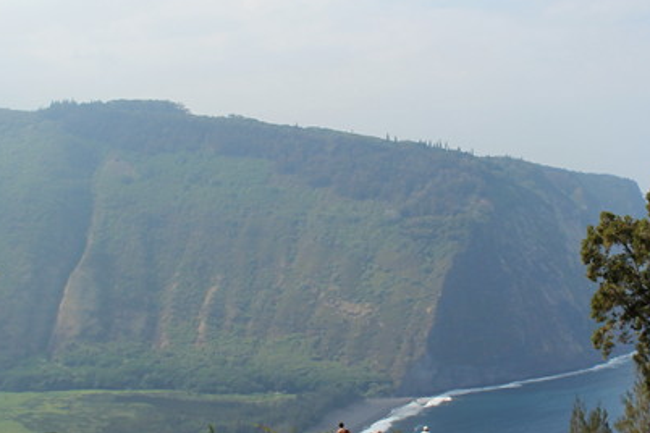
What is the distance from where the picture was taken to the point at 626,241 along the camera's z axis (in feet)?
126

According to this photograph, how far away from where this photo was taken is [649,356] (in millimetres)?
39519

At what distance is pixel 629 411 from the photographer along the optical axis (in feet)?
239

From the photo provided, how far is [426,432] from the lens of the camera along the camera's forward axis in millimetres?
34160

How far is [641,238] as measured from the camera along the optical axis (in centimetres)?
3777

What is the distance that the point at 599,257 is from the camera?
38525mm
